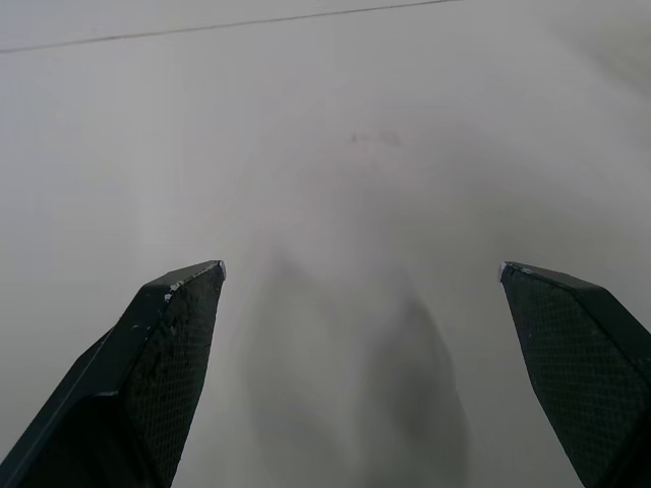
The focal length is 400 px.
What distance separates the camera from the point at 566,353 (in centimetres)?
7.4

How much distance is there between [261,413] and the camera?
103mm

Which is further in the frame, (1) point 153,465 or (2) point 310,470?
(2) point 310,470

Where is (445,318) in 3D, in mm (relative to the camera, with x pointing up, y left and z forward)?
(-21, -37, 122)

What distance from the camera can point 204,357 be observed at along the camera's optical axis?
86 millimetres

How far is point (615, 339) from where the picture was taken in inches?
2.42

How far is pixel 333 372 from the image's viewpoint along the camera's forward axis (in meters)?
0.112

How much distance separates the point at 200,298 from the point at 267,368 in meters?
0.036

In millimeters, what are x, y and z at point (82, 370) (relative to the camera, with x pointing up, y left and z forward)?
(-18, 36, 60)

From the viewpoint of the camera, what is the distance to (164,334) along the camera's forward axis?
2.63 inches

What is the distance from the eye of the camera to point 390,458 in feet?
0.329

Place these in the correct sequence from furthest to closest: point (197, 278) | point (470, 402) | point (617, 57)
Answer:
point (617, 57) → point (470, 402) → point (197, 278)

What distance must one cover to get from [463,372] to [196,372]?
0.073 meters

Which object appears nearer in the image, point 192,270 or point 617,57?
point 192,270

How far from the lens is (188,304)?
0.078 metres

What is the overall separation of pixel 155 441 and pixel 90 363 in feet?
0.053

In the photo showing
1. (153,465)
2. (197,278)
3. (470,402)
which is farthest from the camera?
(470,402)

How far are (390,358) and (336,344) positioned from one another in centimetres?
1.6

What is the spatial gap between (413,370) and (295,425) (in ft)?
0.118

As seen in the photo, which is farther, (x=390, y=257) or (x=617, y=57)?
(x=617, y=57)

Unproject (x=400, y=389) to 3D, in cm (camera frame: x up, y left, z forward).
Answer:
(-3.9, -2.1, 11.0)

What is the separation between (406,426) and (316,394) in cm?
2.5

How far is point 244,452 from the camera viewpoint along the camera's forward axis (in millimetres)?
96
